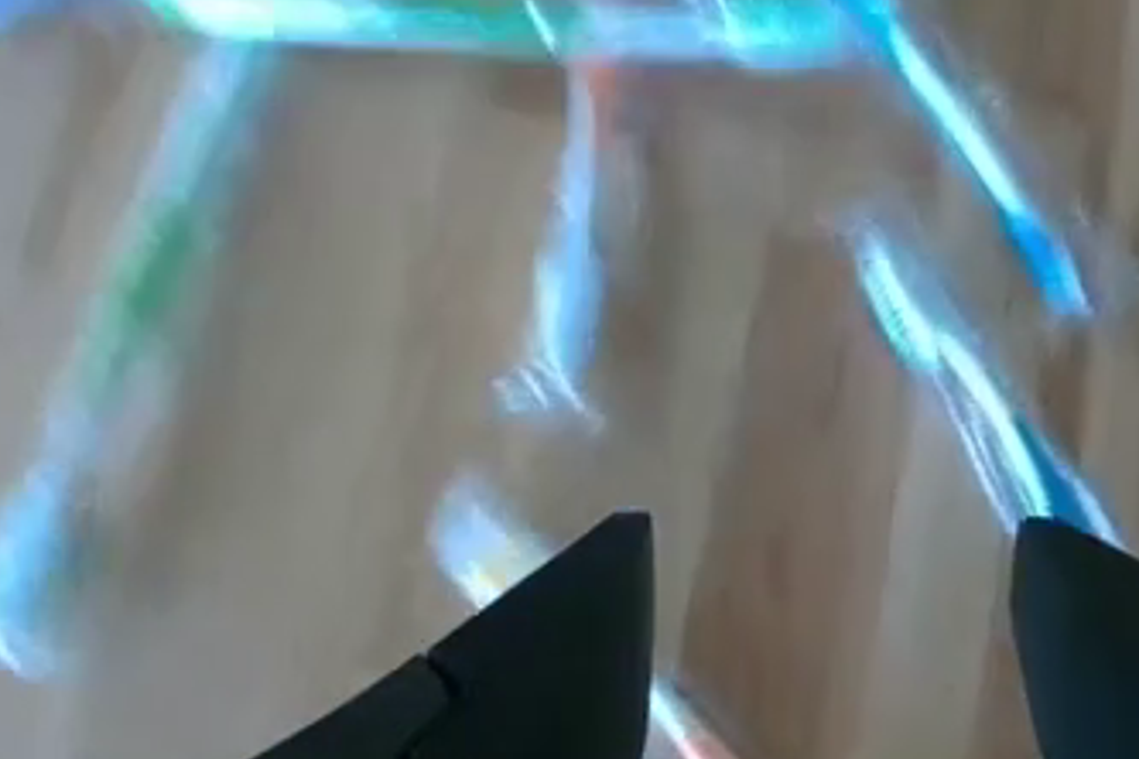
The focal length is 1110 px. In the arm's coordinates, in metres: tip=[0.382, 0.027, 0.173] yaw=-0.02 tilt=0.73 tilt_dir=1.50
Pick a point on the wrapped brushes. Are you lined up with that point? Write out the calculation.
Wrapped brushes: at (897, 329)
Going straight down, the gripper lands at: (746, 731)
Offset right in the picture ≈ 0.039 m
Offset up in the picture ≈ 0.098 m
Picture right, in the arm's axes = (cos(yaw), sin(yaw)) = (cos(-0.02), sin(-0.02)) = (1.000, -0.020)
Picture up, in the arm's axes = (-sin(yaw), cos(yaw)) = (0.020, 1.000)
Move = offset right × picture right + offset up × picture up = 0.039 × (1.000, -0.020) + 0.098 × (0.020, 1.000) = (0.041, 0.097) m
New position = tip + move = (0.382, 0.027) + (0.041, 0.097) = (0.423, 0.124) m
Length of the move = √(0.041² + 0.097²) = 0.105 m
Lined up (within 0.02 m)? 0.105 ≥ 0.02, so no
